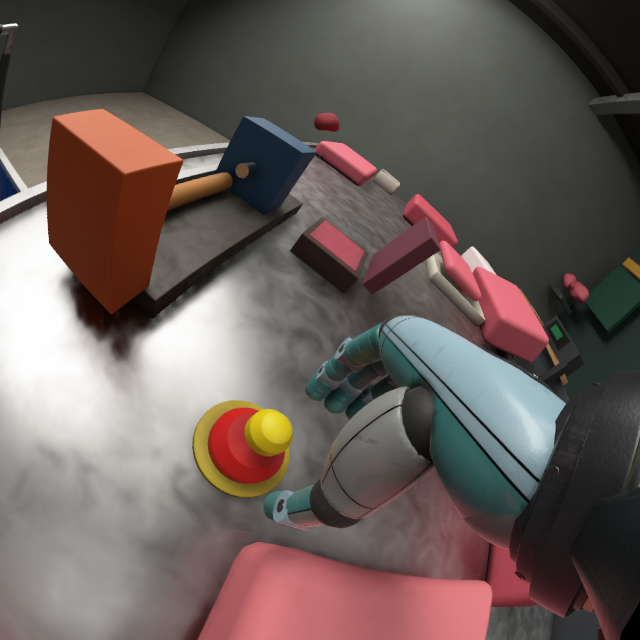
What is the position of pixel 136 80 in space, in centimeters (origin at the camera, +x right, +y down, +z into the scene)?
(-281.8, -367.9, 237.4)

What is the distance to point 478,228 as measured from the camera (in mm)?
2784

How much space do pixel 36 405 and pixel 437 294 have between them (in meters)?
1.062

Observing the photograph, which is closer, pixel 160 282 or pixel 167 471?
pixel 167 471

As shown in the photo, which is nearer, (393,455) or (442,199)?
(393,455)

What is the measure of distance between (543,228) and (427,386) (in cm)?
376.6

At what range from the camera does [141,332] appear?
267 mm

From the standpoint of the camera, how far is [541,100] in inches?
63.57

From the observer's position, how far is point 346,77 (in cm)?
222.0

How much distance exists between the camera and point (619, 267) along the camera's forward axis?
6.369ft

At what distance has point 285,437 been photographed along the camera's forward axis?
205mm

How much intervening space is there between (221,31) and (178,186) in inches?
163.08

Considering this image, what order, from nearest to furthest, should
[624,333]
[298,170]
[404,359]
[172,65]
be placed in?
[404,359]
[298,170]
[624,333]
[172,65]

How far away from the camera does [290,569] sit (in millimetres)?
131

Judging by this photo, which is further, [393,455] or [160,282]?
[160,282]

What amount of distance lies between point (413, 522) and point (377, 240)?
810 mm

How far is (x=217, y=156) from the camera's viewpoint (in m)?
0.626

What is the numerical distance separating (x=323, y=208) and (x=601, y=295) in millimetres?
3734

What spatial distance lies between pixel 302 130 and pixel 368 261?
2.918 meters

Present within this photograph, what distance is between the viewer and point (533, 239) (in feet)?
8.460

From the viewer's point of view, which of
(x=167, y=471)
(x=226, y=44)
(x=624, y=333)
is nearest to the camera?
(x=167, y=471)

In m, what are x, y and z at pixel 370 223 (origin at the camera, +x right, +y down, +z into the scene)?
(0.187, -0.357, 0.964)

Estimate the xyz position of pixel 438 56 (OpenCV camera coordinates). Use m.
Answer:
(1.272, -2.828, 1.775)
